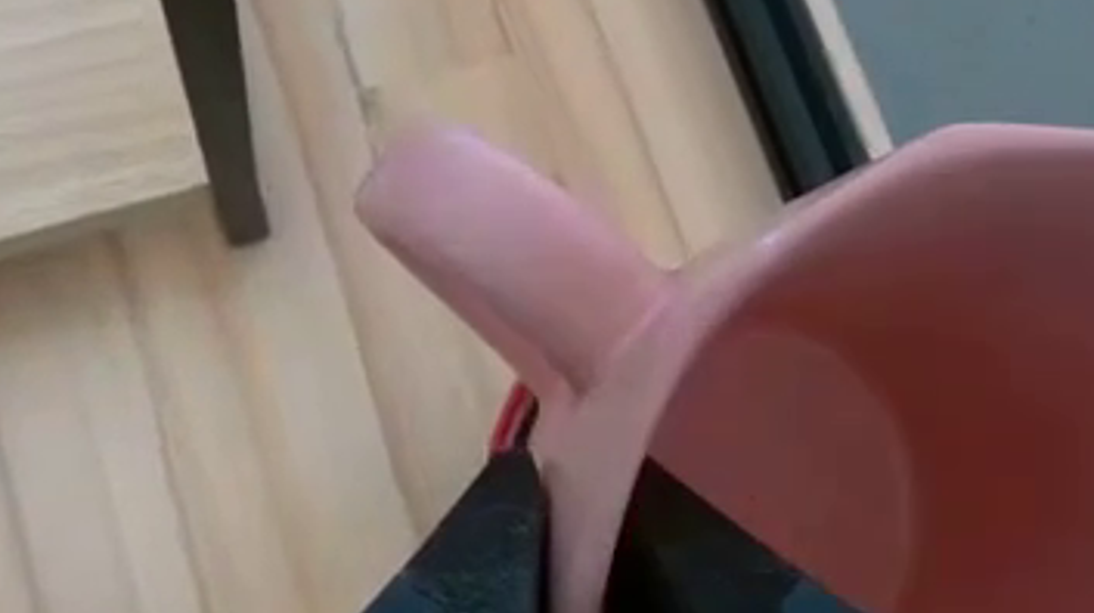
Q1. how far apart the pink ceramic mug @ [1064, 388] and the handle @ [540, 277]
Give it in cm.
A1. Roughly 7 centimetres in a straight line.

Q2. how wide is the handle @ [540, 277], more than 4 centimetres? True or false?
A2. false

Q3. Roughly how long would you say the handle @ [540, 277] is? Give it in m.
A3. Roughly 0.03 metres.

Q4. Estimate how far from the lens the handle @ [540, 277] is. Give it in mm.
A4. Somewhere near 98 millimetres.

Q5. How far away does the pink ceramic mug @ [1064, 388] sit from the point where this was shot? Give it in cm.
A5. 12 centimetres.

